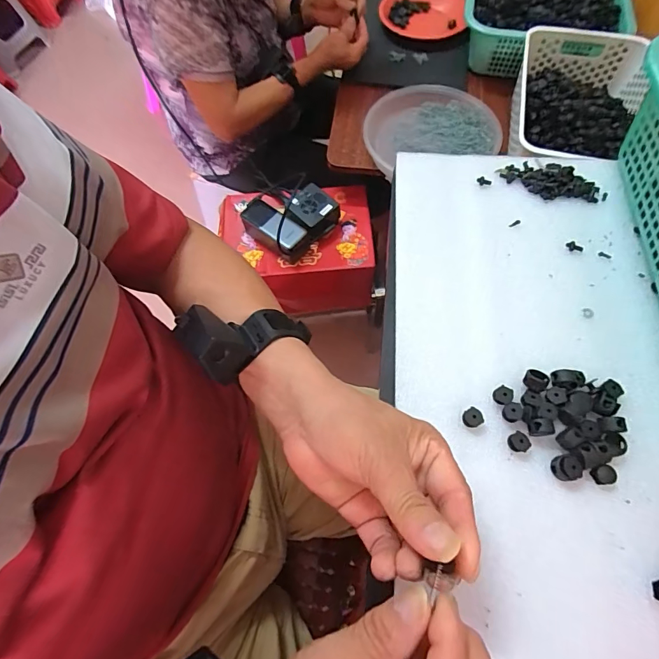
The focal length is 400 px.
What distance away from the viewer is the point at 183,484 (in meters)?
0.323

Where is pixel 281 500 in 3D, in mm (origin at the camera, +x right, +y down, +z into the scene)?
(-52, 186, 434)

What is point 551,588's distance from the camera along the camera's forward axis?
0.835 ft

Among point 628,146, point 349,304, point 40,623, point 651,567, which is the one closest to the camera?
point 40,623

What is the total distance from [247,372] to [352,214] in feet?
1.854

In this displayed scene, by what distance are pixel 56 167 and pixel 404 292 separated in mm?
272

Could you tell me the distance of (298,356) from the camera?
0.282m

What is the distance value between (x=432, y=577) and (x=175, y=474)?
209mm

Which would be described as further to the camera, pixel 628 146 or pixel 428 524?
pixel 628 146

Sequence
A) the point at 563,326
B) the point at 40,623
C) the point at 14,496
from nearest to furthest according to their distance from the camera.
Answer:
the point at 14,496 < the point at 40,623 < the point at 563,326

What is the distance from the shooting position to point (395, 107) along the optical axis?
2.578ft

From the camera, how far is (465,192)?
1.313ft

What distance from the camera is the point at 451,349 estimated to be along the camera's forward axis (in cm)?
32.9

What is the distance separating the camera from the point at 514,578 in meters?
0.259

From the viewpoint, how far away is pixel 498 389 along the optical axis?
0.995 ft

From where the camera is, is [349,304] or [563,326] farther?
[349,304]

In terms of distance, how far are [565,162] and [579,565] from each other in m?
0.370

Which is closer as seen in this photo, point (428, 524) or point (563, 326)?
point (428, 524)

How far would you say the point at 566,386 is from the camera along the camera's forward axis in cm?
30.1

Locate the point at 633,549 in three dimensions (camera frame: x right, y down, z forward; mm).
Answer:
(202, 146, 262)

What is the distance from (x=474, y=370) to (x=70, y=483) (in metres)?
0.290

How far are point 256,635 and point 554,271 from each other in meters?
0.458

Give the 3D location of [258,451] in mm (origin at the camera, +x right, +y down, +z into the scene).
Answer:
(-74, 128, 417)
